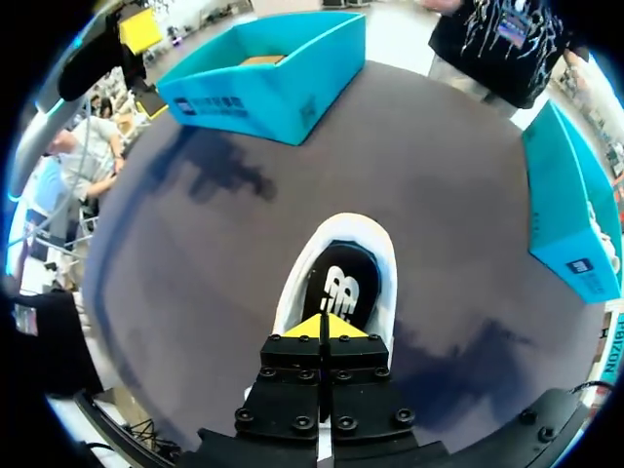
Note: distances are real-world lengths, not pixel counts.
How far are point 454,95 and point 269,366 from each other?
53.3 cm

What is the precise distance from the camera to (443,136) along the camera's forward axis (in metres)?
0.27

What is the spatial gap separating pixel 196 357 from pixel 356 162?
367mm

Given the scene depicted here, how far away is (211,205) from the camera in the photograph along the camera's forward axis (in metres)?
0.28

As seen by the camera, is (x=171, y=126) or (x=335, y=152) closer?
(x=335, y=152)

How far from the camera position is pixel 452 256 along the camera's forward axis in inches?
8.87

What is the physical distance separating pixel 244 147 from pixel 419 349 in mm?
390

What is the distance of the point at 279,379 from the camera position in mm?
64

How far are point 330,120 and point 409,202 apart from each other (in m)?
0.18

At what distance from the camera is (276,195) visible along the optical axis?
26.8cm

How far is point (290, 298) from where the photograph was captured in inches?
5.61

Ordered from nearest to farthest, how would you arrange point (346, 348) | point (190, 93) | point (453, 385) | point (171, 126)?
point (346, 348)
point (453, 385)
point (190, 93)
point (171, 126)

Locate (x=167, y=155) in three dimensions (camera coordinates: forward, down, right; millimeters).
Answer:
(330, -189, -356)

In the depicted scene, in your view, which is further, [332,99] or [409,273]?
[332,99]

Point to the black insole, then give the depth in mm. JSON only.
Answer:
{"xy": [338, 286], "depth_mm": 139}

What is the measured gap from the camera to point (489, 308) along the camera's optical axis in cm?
20.1

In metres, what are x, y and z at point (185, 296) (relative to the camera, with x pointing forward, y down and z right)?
(0.244, 0.085, -0.207)

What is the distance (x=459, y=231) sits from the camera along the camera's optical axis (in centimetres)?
23.2
